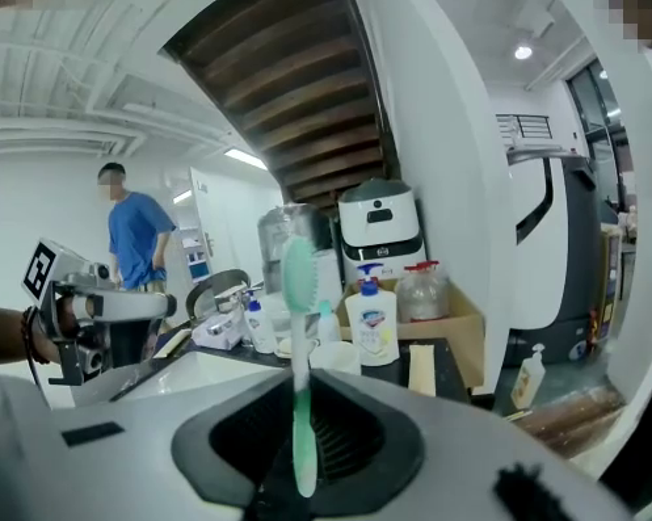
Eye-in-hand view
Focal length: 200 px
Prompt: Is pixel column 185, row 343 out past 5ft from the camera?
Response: no

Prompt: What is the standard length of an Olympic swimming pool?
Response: 50 metres

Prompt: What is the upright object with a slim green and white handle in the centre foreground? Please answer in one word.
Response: Toothbrush

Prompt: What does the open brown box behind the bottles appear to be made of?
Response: Cardboard

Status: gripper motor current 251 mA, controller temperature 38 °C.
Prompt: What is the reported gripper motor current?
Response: The reported gripper motor current is 251 mA.

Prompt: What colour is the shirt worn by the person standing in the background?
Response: Blue

